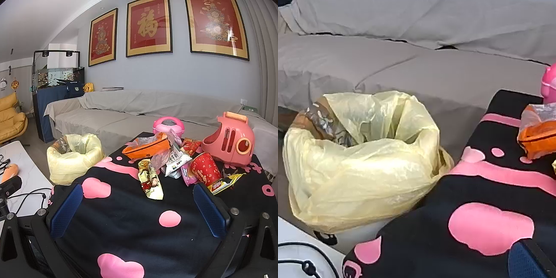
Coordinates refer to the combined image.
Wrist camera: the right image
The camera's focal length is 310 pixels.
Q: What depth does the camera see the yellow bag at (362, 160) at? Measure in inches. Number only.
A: 14.8
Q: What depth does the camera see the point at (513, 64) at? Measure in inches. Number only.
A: 46.7
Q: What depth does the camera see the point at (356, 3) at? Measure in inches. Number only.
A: 64.3
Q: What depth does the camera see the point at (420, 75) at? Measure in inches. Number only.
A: 41.5
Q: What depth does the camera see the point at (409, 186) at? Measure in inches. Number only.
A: 15.5
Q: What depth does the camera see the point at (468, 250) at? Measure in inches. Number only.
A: 11.2
